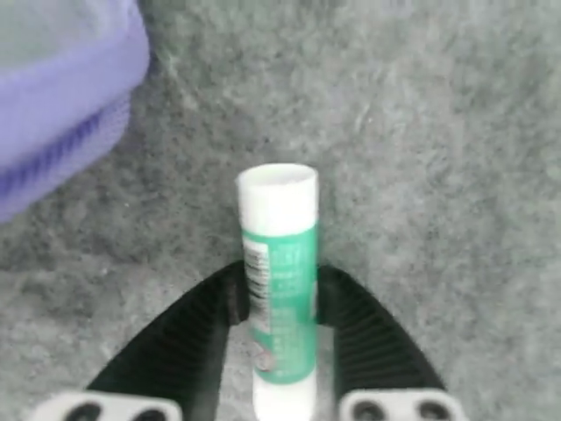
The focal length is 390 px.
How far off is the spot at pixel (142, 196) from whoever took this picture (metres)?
0.113 m.
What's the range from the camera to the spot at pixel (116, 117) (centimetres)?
10.2 cm.
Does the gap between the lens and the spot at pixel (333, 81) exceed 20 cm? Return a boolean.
False
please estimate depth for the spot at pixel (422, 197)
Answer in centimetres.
11.7 cm.
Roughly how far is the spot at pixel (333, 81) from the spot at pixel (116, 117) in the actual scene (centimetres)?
5.7 cm.
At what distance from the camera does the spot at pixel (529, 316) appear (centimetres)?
13.4 cm.
